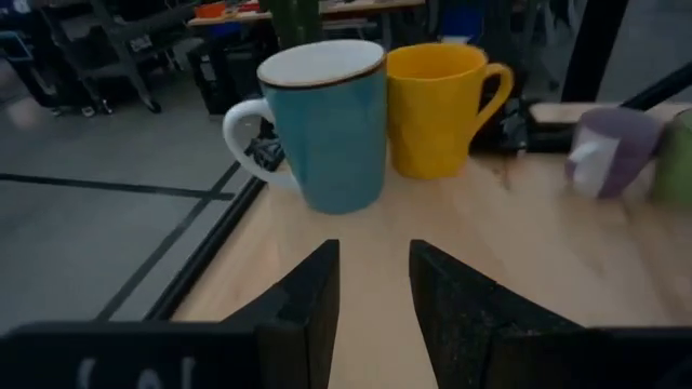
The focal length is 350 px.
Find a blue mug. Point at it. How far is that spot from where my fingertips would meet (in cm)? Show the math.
Where the fingertips would meet: pixel (380, 258), depth ≈ 11.0 cm
Blue mug: pixel (322, 104), depth ≈ 22.2 cm
Forward = object depth − fingertip depth = 22.2 − 11.0 = 11.2 cm
Right of the fingertips ≈ -2.6 cm
Down from the fingertips ≈ -7.8 cm
Straight-line distance = √(forward² + right² + down²) = √(11.2² + (-2.6)² + (-7.8)²) = 13.9 cm
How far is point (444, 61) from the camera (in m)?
0.311
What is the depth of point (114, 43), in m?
2.898
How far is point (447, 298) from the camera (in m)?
0.077
